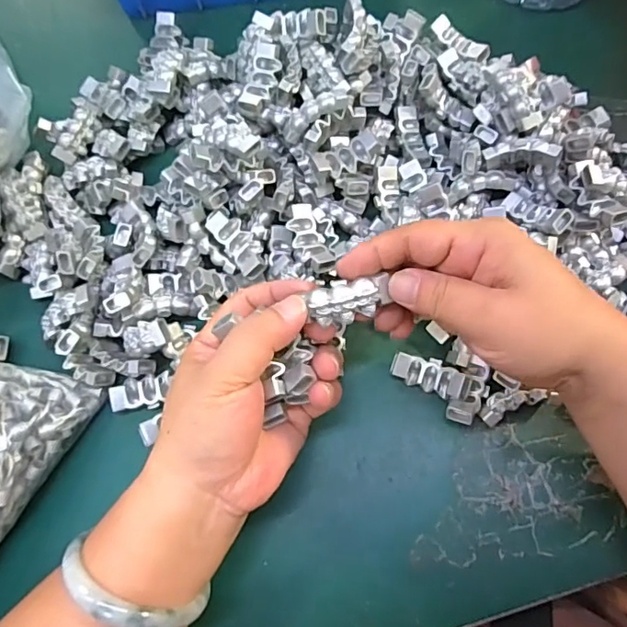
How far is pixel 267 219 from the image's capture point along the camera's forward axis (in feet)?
1.12

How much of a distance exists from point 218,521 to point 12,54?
423 millimetres

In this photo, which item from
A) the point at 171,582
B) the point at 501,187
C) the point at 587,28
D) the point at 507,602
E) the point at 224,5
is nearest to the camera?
the point at 171,582

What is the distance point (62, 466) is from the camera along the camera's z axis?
31.8 centimetres

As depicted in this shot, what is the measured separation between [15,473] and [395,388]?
0.702 feet

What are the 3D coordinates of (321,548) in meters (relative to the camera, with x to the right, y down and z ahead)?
(0.005, 0.130, 0.291)

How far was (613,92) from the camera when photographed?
37.8cm

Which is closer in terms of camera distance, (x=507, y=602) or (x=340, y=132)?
(x=507, y=602)

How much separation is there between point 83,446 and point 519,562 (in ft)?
0.86

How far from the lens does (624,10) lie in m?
0.40

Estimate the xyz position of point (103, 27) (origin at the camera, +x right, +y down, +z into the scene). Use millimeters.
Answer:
(-185, -255, 468)

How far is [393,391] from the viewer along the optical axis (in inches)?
12.44

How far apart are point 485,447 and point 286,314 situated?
150 millimetres

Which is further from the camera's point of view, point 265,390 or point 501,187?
point 501,187

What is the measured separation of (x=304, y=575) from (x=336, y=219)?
215 millimetres

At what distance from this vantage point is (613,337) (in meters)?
0.21

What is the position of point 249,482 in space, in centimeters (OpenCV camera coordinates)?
(-2.9, 7.8, 24.3)

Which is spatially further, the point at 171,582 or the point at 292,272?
the point at 292,272

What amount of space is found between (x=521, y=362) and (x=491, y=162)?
0.16 metres

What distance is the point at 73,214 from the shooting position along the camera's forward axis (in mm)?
360

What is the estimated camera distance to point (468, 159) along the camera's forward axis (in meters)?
0.32

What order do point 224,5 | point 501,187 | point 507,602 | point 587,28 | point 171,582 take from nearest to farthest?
point 171,582
point 507,602
point 501,187
point 587,28
point 224,5

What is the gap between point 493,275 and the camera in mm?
223
